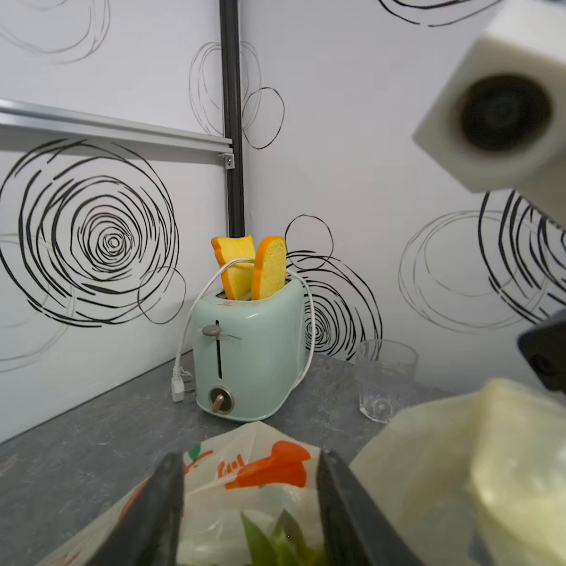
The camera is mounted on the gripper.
Is the target, the plastic bag at (547,468), left or right of where the fingers are?
Right.
